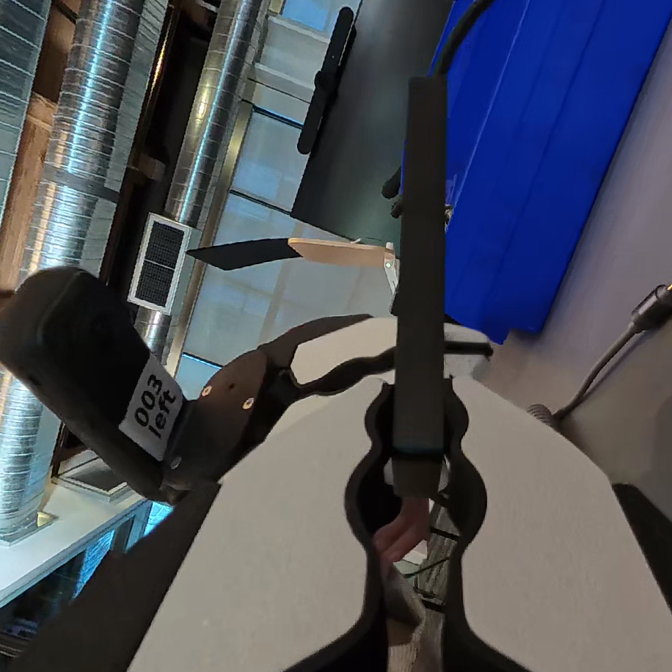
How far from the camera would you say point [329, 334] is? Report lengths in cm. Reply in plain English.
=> Looking through the camera, point [329, 334] is about 25.7cm away.
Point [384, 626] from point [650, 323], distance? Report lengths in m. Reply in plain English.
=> Point [384, 626] and point [650, 323] are 0.221m apart.
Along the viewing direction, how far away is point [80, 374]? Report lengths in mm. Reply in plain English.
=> The z-distance from the camera to point [80, 374] is 234mm.
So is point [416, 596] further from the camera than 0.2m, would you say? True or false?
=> true
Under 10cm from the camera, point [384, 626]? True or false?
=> true
